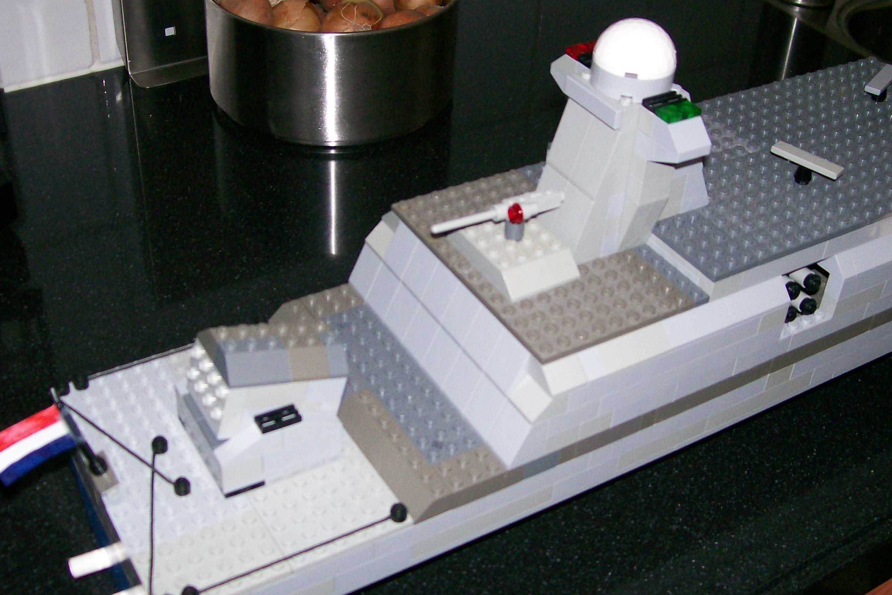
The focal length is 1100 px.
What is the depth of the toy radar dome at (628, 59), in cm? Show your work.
Opposite edges: (591, 61), (676, 60)
Real size ≈ 3.2 cm
Apparent size = √((676 - 591)² + (61 - 60)²) = 85 px
Distance from the camera = focal length × real size / apparent size = 1100 × 3.2 / 85 = 41.4 cm
